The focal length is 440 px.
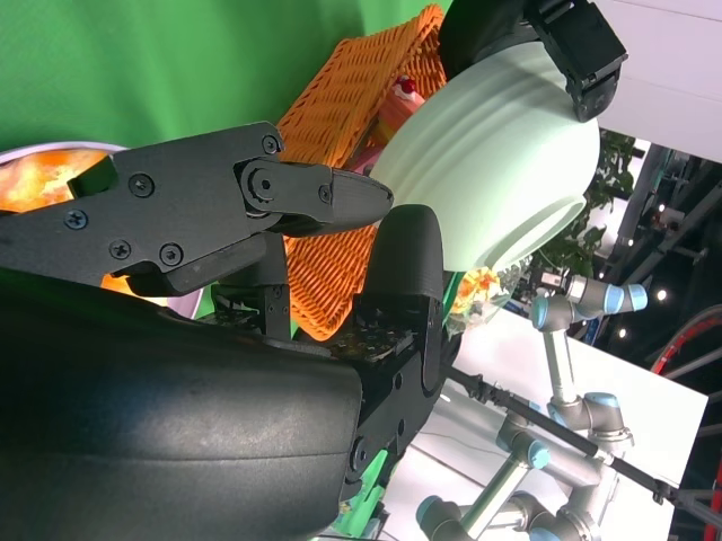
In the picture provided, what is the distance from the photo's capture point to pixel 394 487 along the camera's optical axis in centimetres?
176.3

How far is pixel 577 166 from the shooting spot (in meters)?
0.307

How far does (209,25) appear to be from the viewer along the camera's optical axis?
0.284m

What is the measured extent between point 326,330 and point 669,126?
8.494 ft

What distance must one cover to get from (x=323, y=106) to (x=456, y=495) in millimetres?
1762

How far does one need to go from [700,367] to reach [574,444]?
13.598ft

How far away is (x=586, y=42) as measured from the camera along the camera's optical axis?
0.833 ft

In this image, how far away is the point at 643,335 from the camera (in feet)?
15.045

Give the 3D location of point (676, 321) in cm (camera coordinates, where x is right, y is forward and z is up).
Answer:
(320.6, 449.3, -54.2)

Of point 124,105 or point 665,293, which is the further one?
point 665,293

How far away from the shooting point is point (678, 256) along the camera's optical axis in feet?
14.468

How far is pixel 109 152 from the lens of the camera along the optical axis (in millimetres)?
232

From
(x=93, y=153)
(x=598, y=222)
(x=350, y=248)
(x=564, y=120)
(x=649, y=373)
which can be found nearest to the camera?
(x=93, y=153)

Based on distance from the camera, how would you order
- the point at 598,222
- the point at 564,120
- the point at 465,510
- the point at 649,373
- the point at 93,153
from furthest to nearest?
1. the point at 598,222
2. the point at 649,373
3. the point at 465,510
4. the point at 564,120
5. the point at 93,153

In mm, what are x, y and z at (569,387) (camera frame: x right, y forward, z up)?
(741, 1596, -432)

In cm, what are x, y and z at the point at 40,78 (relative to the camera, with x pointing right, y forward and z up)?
(-15.5, 20.6, 9.1)

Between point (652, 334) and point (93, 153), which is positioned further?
point (652, 334)

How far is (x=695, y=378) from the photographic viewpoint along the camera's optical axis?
4032 mm

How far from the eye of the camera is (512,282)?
43.93 inches

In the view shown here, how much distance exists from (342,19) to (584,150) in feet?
0.837

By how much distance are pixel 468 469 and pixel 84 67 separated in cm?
187.8

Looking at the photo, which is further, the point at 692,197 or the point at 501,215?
the point at 692,197

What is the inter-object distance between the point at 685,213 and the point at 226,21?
517.6 cm
